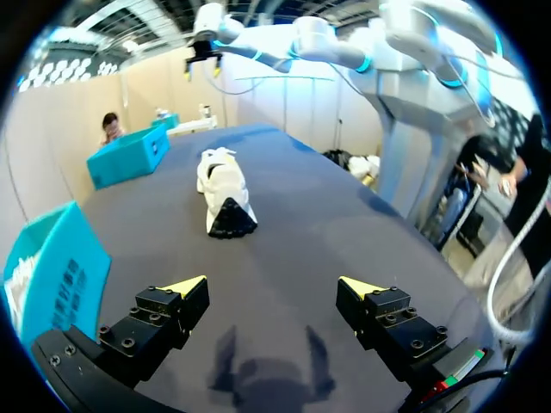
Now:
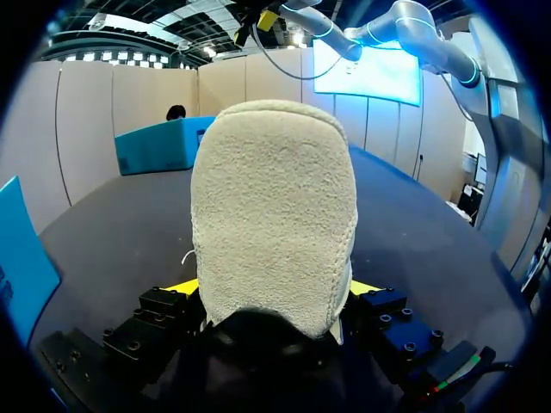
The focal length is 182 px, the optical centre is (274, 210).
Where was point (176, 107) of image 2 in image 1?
[108, 115]
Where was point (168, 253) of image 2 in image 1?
[175, 216]
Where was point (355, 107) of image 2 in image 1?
[273, 86]
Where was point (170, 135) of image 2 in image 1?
[135, 151]
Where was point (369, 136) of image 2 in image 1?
[288, 110]
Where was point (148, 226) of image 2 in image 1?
[154, 210]
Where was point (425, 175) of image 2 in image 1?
[346, 135]
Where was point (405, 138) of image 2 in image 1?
[322, 107]
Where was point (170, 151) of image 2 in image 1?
[137, 163]
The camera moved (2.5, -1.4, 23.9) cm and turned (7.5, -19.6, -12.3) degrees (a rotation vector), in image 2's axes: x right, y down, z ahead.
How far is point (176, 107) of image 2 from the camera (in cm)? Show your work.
In image 1: (108, 115)
Lens distortion: too large to triangulate
Estimated depth ≈ 142.2 cm
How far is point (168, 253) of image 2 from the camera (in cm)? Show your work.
In image 1: (175, 216)
Lens distortion: too large to triangulate
Estimated depth ≈ 16.4 cm
